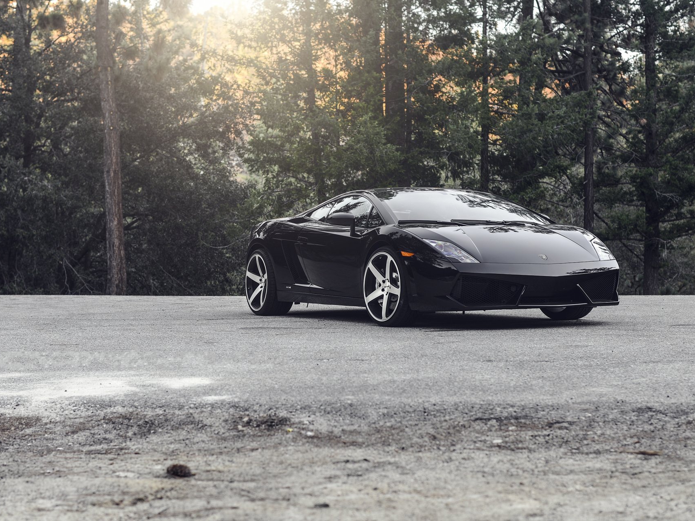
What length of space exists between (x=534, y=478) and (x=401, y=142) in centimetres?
3094

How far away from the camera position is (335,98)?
33343 mm

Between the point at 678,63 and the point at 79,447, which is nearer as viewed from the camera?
the point at 79,447

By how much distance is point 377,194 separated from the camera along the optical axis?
952 centimetres

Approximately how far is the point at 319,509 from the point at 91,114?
28732 mm

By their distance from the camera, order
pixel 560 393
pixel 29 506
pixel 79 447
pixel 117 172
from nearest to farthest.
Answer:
1. pixel 29 506
2. pixel 79 447
3. pixel 560 393
4. pixel 117 172

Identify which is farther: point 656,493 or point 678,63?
point 678,63

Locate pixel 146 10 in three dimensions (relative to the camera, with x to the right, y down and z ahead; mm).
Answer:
(-7179, -8932, 31956)

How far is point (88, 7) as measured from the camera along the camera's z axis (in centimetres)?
2994

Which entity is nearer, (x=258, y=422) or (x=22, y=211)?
(x=258, y=422)

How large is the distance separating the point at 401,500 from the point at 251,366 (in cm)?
317

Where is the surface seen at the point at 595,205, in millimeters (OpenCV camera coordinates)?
(10210, -2265, 36894)

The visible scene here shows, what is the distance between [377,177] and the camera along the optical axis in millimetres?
31643

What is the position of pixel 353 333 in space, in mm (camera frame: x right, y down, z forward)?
(53, 662, 8078)

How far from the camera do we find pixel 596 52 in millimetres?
35018

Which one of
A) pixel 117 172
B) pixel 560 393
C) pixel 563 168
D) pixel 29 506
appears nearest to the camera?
pixel 29 506

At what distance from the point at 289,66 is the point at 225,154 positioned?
4.16 metres

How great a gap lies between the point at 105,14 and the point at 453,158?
1316cm

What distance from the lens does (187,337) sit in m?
8.15

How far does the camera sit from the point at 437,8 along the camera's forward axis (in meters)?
32.9

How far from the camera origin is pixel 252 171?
33431 millimetres

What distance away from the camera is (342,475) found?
3.34 m

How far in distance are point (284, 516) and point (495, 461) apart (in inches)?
40.3
